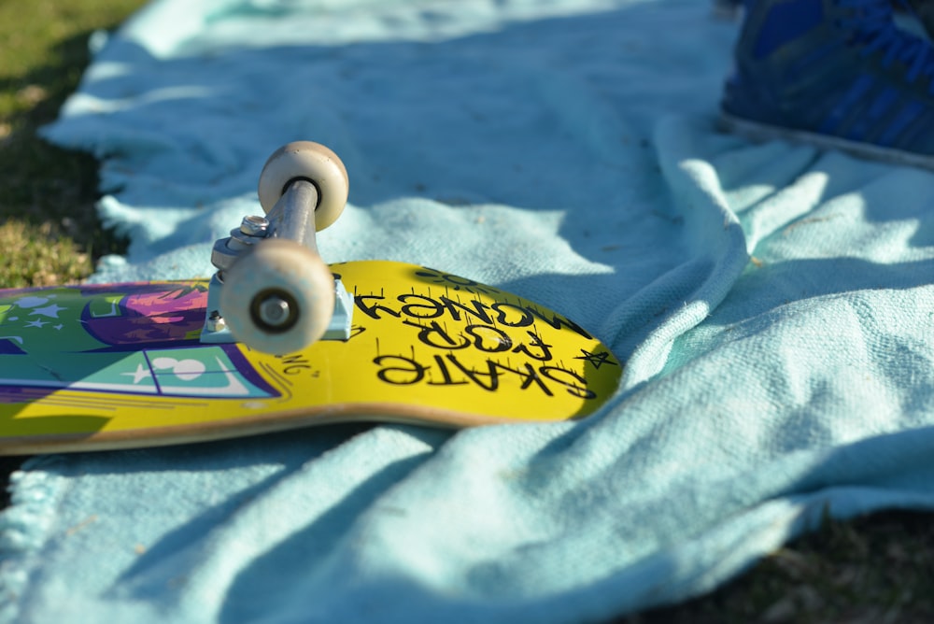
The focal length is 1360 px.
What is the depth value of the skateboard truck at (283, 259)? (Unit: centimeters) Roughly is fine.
64

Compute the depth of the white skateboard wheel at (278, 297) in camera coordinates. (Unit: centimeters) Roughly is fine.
64

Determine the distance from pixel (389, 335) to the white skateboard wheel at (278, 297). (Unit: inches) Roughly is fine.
5

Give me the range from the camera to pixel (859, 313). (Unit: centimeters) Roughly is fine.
79

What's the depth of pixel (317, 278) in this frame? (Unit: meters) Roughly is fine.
0.64

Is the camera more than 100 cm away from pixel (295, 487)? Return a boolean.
false

